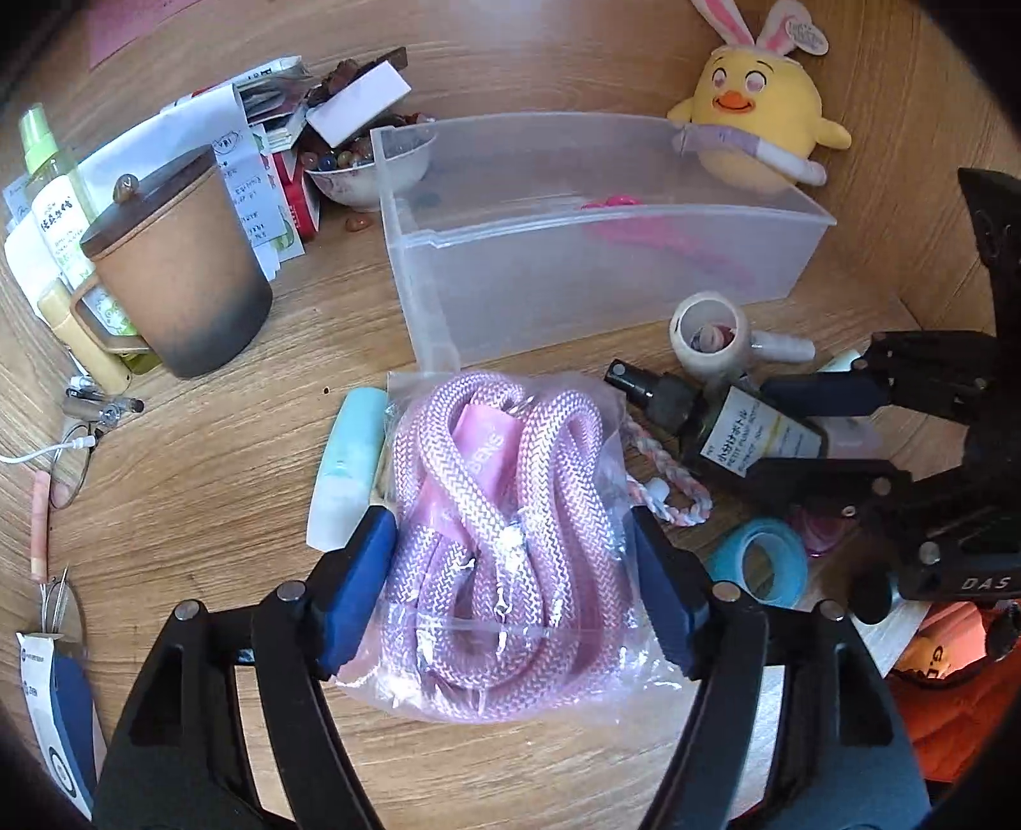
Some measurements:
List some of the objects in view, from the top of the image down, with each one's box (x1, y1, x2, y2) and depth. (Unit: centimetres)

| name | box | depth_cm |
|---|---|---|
| clear plastic bin | [372, 113, 835, 371] | 12.0 |
| white bowl | [307, 136, 435, 212] | 22.9 |
| white tape roll | [669, 291, 751, 381] | 15.8 |
| black spray bottle | [604, 360, 826, 485] | 12.1 |
| light blue tube | [306, 388, 387, 552] | 13.7 |
| blue tape roll | [705, 518, 808, 608] | 11.8 |

